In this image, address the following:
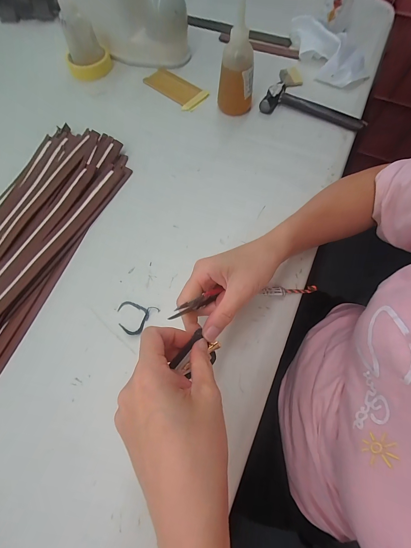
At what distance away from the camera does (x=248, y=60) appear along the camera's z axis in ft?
1.326

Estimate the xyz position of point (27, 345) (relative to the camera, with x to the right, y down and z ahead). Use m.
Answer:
(-0.229, 0.092, 0.314)

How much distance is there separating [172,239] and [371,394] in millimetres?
308

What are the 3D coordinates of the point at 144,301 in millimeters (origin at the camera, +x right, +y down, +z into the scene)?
(-84, 38, 336)

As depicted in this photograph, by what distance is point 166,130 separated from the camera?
0.474m

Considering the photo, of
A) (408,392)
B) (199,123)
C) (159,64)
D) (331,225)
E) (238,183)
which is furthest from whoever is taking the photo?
(159,64)

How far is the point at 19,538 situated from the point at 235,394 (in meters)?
0.254

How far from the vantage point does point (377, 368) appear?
0.246 meters

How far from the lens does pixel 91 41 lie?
49.9cm

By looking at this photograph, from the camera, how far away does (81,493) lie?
0.255 meters

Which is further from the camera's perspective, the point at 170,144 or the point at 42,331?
the point at 170,144

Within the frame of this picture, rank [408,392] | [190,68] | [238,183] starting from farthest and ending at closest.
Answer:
[190,68], [238,183], [408,392]

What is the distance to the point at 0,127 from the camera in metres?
0.819

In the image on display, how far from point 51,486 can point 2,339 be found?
182 millimetres

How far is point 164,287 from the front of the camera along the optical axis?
0.344 m

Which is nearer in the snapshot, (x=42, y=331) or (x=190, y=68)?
(x=42, y=331)

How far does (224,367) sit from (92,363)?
166 mm

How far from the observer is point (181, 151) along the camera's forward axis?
0.461 meters

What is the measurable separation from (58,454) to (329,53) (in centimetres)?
81.7

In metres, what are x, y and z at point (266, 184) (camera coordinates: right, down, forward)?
(0.103, -0.150, 0.410)

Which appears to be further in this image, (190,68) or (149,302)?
(190,68)

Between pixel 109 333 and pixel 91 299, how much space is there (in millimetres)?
57

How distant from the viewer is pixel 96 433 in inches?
10.85
